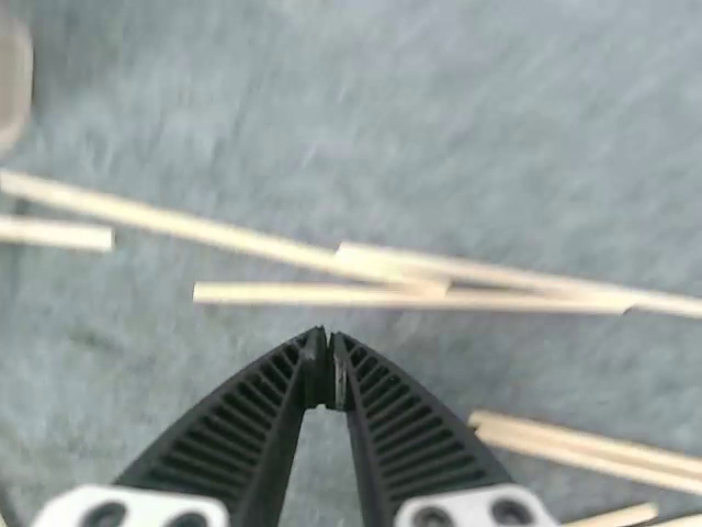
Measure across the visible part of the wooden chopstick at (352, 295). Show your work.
Physical size ≈ 19.5 cm
Edges: (193, 291), (615, 302)
Size in the image = √((615 - 193)² + (302 - 291)²) = 422 px
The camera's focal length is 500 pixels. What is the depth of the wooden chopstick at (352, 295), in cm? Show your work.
Distance from the camera = focal length × physical size / size in the image = 500 × 19.5 / 422 = 23.1 cm
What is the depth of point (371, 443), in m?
0.092
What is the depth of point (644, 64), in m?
0.310
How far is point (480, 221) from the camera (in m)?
0.248
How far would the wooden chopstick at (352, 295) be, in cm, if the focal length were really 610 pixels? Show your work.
Distance from the camera = focal length × physical size / size in the image = 610 × 19.5 / 422 = 28.2 cm
